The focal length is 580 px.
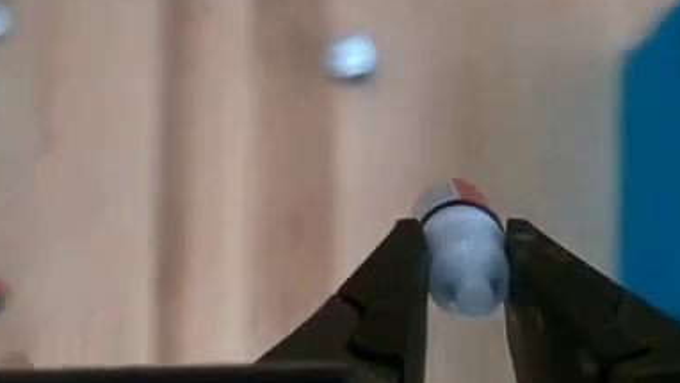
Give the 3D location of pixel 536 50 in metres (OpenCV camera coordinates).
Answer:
(0.100, -0.071, 0.279)

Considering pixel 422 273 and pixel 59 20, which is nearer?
pixel 422 273

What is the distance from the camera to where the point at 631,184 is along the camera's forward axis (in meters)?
0.277

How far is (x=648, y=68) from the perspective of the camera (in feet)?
0.901

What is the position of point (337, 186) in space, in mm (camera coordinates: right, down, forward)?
(0, -3, 286)

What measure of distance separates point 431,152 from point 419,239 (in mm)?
193

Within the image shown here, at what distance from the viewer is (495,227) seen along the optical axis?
0.329 ft

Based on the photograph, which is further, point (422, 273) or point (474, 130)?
point (474, 130)

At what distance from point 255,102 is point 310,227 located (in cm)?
6.7

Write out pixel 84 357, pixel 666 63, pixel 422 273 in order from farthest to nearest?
pixel 84 357, pixel 666 63, pixel 422 273

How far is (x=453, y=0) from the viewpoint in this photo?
11.09 inches

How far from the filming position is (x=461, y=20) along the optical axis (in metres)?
0.281

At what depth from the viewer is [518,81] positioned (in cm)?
28.0

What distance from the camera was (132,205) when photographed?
0.292 metres

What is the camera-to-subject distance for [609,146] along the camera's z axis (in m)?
0.278

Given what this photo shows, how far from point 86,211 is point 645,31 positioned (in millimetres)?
293

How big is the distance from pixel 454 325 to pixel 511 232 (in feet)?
0.649

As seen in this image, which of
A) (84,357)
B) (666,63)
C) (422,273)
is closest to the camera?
(422,273)

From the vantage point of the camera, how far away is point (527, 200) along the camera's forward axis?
0.921 ft

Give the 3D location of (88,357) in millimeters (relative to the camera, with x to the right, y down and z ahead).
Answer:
(-117, 77, 294)

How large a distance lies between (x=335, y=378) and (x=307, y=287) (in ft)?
0.833
